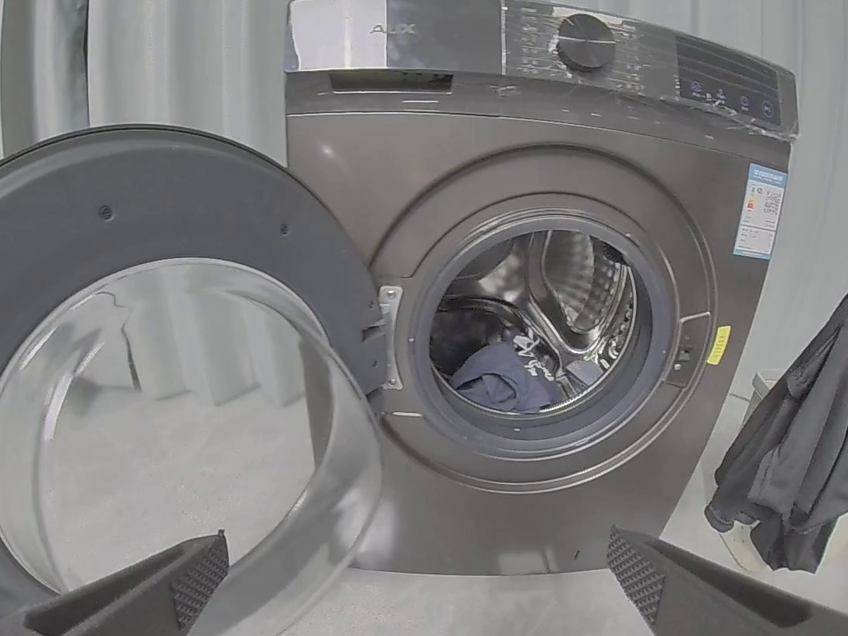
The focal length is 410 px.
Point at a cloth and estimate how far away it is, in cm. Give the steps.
Pixel: (496, 379)
Opposite edges: (467, 360), (551, 405)
Size in the image = √((551 − 467)² + (405 − 360)²) = 95 px
Real size ≈ 14.9 cm
Distance from the camera = focal length × real size ÷ size in the image = 410 × 14.9 ÷ 95 = 64.3 cm
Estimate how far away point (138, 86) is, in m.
0.794
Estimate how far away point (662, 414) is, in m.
0.512
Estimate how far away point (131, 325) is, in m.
0.220
